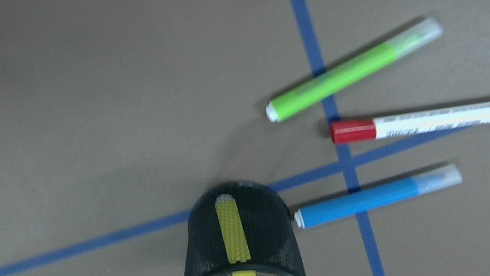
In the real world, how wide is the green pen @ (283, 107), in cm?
1.5 cm
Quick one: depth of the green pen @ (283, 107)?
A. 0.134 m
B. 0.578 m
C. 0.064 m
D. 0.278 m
D
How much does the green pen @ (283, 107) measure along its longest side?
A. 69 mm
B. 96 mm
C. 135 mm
C
